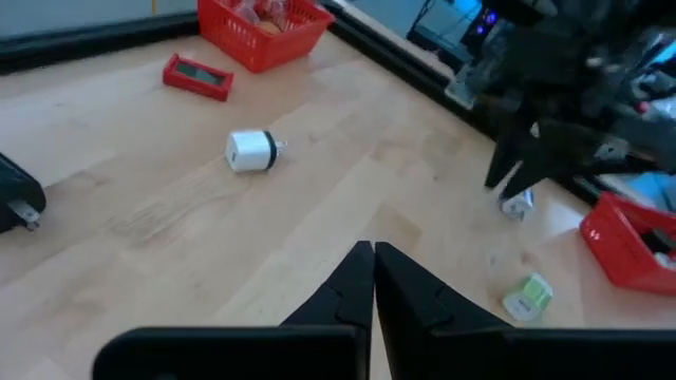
If I drew a straight line from the white plug at x=255, y=149 to the black adapter at x=22, y=194, how long would it be?
(a) 0.100 meters
(b) 0.146 meters
b
